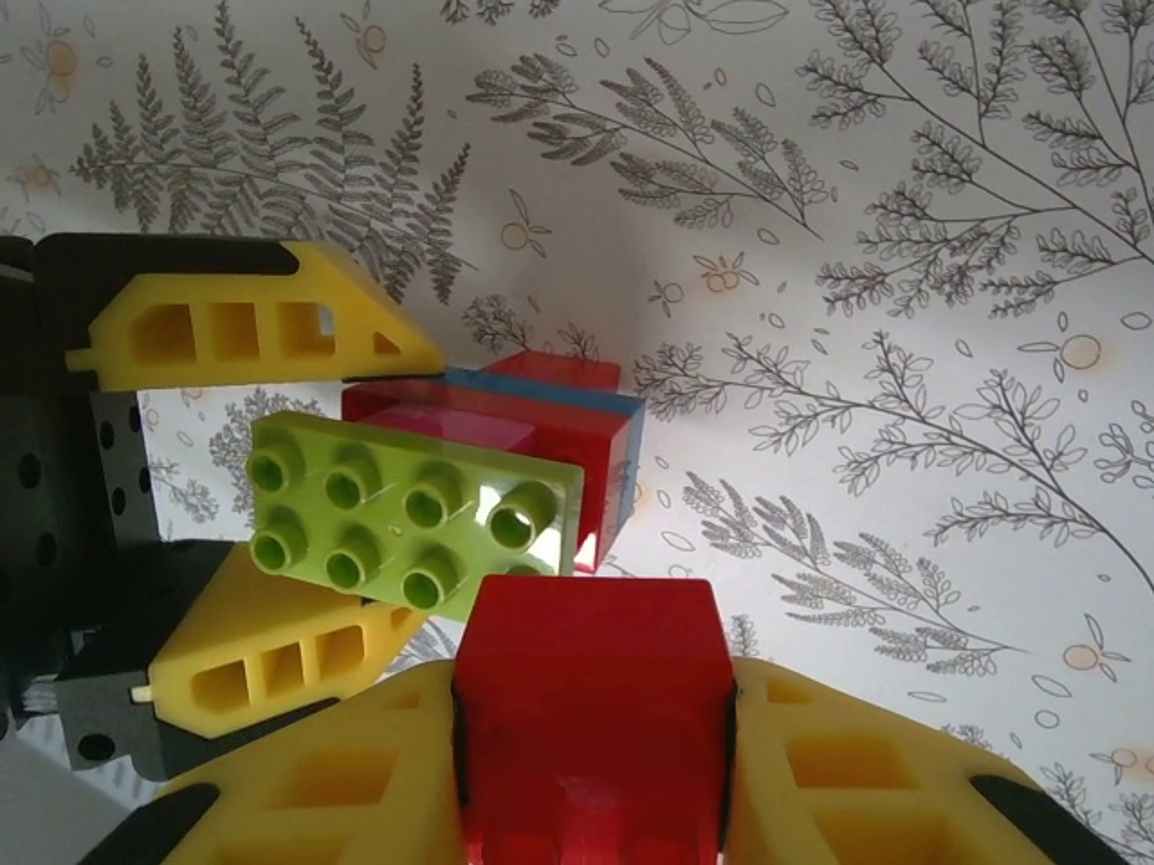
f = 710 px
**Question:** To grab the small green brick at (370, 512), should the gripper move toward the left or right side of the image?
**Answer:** Left.

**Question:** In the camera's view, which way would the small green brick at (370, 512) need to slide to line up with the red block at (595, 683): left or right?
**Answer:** Right.

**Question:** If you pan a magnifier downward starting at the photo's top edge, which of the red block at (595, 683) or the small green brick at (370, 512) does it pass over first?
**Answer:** The small green brick.

